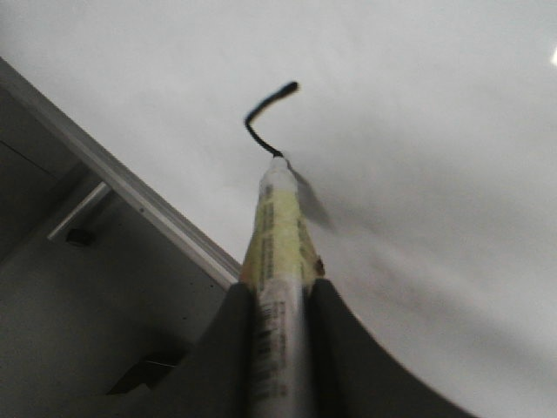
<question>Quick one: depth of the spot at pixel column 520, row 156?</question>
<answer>about 12.7 cm</answer>
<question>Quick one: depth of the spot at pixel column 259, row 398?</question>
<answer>about 8.7 cm</answer>
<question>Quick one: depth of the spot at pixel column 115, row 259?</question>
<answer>about 117.9 cm</answer>
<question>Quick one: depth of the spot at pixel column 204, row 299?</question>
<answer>about 109.6 cm</answer>
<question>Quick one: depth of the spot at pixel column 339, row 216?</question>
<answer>about 17.4 cm</answer>
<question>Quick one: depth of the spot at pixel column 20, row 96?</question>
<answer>about 28.9 cm</answer>
